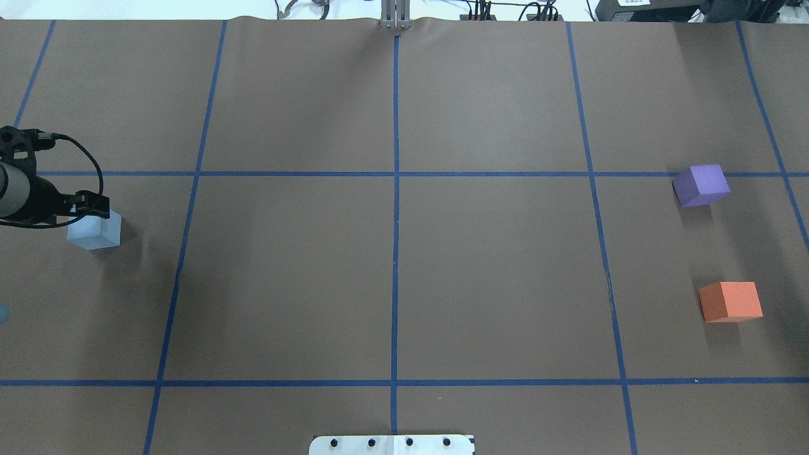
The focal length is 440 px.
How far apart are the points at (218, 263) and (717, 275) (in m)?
0.935
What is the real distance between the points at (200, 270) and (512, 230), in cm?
59.5
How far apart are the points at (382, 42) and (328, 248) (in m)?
0.506
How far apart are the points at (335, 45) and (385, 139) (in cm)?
28.1
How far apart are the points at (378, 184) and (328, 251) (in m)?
0.170
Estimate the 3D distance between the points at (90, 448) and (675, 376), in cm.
98.4
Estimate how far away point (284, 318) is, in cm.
79.4
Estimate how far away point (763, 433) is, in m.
0.738
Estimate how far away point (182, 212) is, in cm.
86.3
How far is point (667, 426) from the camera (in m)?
0.740
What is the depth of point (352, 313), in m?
0.799
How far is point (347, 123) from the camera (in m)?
0.943
